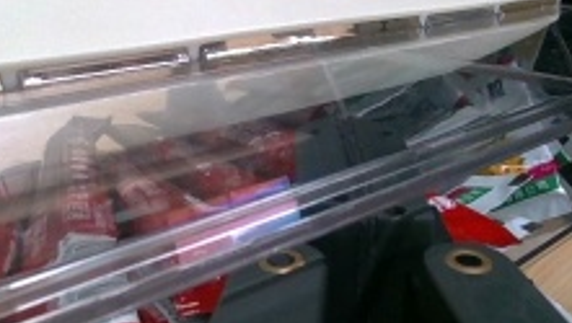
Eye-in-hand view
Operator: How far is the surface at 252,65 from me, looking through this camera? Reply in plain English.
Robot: Roughly 16 centimeters from the viewpoint.
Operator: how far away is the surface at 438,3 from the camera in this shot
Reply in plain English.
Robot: I'd say 20 centimeters.
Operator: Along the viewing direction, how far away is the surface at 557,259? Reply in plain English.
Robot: Approximately 49 centimeters.
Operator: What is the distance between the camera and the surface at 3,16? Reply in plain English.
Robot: The depth is 13 centimeters.
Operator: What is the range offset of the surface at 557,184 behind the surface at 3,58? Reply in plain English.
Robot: The surface at 557,184 is farther by 10 centimeters.
